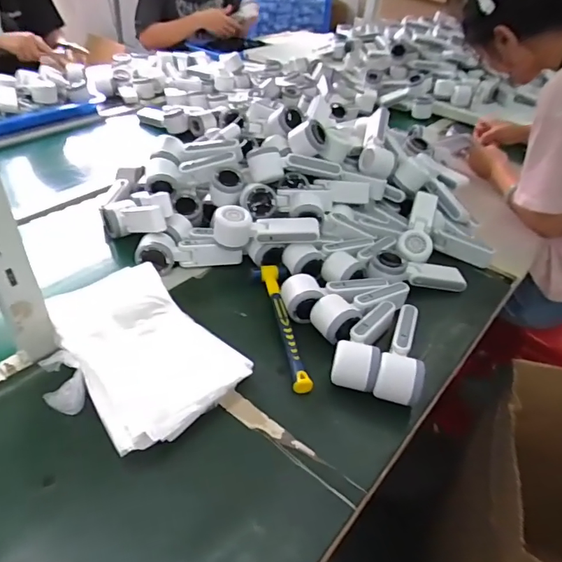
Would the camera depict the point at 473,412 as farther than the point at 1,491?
Yes

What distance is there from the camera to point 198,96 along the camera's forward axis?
1.291 metres

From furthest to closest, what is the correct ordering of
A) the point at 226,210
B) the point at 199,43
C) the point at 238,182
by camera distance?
1. the point at 199,43
2. the point at 238,182
3. the point at 226,210

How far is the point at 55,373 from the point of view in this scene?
1.774 ft

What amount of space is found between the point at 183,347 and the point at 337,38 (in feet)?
5.347

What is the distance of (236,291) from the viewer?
72.0cm

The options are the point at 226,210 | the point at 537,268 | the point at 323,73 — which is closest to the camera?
the point at 226,210

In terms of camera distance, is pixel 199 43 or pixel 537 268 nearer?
pixel 537 268

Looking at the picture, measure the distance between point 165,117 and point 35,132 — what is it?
0.327 metres

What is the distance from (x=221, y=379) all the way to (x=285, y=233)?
279 mm

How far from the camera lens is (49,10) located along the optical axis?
1.624m

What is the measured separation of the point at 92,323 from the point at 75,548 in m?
0.244

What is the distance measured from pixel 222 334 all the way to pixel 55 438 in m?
0.246

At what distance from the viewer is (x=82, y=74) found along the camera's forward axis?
143.6 cm

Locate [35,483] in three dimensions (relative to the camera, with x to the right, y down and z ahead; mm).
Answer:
(-249, 206, 466)

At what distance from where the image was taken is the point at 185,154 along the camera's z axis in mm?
831

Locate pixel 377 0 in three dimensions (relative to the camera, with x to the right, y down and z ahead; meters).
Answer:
(0.404, -1.179, 1.929)

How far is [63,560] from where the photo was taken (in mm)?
416

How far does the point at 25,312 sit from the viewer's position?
1.749 ft

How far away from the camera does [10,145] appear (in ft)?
3.766

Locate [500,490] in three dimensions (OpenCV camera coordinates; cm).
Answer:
(32.6, 31.0, 68.0)

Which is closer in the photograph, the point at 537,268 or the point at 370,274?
the point at 370,274

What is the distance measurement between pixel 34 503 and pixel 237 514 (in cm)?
20.0
